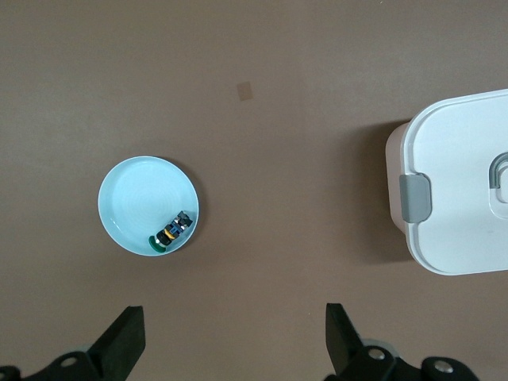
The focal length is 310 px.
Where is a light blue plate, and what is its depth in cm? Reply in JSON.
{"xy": [145, 190], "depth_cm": 56.7}
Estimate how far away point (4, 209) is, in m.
0.58
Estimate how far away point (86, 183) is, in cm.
57.1
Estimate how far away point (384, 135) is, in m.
0.54
